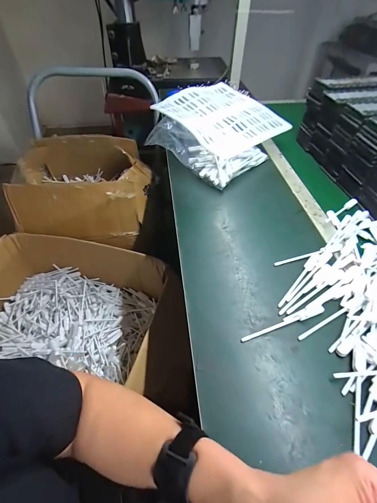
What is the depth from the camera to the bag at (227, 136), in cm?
75.3
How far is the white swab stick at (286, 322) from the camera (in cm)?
40.7
